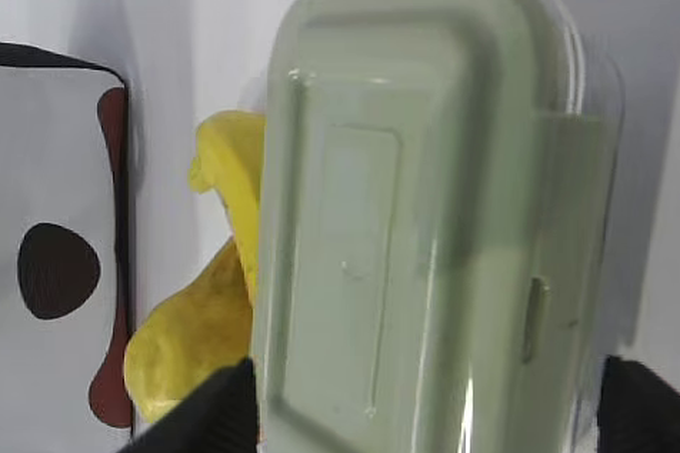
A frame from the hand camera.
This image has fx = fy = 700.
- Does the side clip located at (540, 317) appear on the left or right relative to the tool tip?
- Right
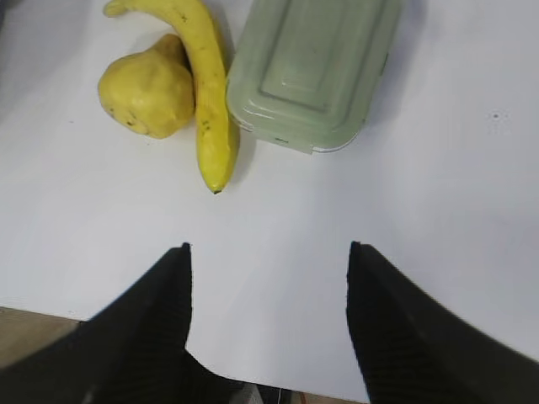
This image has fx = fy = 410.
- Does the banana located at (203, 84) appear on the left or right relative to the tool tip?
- Left
